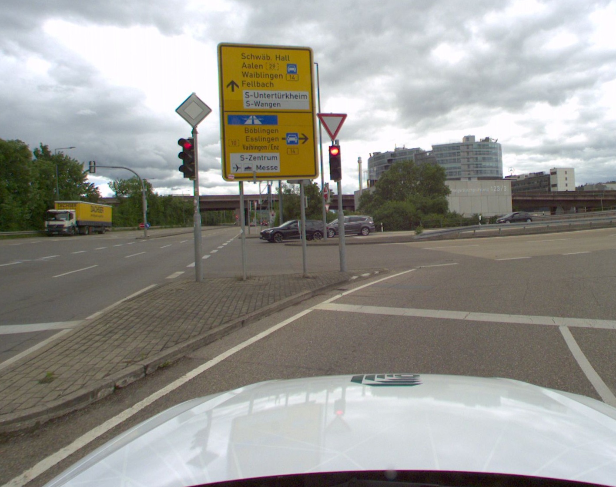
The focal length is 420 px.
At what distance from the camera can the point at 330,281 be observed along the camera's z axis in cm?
934

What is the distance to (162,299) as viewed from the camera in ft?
26.1

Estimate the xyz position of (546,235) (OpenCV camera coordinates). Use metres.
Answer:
(14.49, -0.43, 23.63)

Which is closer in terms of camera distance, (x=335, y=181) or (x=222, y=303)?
(x=222, y=303)

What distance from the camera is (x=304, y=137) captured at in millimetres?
10441

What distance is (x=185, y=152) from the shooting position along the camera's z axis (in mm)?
10140

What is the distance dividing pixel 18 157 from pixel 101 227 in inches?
693

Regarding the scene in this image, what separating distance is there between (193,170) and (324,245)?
13.9m

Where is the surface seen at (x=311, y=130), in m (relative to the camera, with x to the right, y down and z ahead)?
(0.14, -2.78, 10.44)

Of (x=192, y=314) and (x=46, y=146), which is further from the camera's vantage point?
(x=46, y=146)

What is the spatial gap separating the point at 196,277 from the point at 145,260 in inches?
256

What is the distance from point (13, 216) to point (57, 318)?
48423mm

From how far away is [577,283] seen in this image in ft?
26.0

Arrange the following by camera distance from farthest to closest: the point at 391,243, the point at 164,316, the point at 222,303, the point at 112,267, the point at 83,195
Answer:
1. the point at 83,195
2. the point at 391,243
3. the point at 112,267
4. the point at 222,303
5. the point at 164,316

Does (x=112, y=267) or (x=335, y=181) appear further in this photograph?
(x=112, y=267)

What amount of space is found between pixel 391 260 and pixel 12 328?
34.2ft

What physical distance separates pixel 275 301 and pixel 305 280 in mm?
2500

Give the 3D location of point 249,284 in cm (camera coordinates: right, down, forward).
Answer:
(-122, 88, 989)

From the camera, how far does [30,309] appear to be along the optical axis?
836 cm

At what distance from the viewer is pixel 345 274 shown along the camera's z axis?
407 inches

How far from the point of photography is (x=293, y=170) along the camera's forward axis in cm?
1041

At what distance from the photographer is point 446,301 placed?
7.05 metres

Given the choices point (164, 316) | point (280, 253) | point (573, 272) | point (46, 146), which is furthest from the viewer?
point (46, 146)
